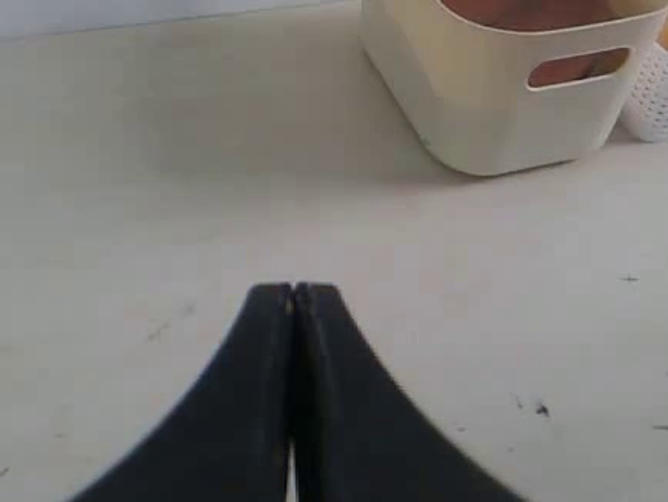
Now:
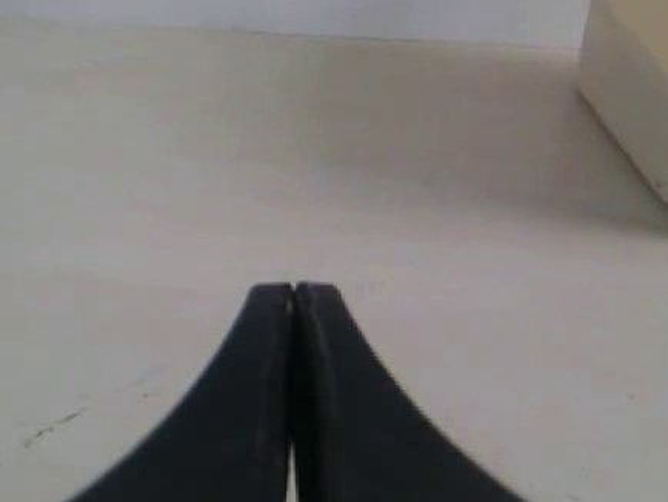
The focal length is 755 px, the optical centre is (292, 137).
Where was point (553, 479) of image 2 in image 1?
hidden
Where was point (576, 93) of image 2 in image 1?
[362, 50]
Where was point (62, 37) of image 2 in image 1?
out of view
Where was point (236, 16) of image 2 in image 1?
[51, 20]
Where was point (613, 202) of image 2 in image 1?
[396, 162]
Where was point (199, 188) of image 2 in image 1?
[58, 226]
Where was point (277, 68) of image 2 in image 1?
[102, 72]
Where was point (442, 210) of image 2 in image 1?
[266, 200]
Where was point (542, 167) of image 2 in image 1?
[341, 137]
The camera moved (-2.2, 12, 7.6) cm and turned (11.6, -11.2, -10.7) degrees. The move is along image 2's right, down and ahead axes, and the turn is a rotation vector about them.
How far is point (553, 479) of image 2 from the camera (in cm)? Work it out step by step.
Same point in image 1: hidden, so can't triangulate
Depth ≈ 30.8 cm
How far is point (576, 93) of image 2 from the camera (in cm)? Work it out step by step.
Same point in image 1: (362, 50)
Lens distortion: small
Corrected for the turn = (362, 50) rotated by (-11.6, 11.2, 10.7) degrees = (516, 232)
Shift in y = 232 − 93 = 139 px
Pixels from centre = 232 − 137 = 95 px
Depth = (focal length × move down − pixels from centre × move ahead) ÷ shift = (755 × 12 − 95 × 7.6) ÷ 139 = (9060 − 722) ÷ 139 = 8338 ÷ 139 = 60.0 cm
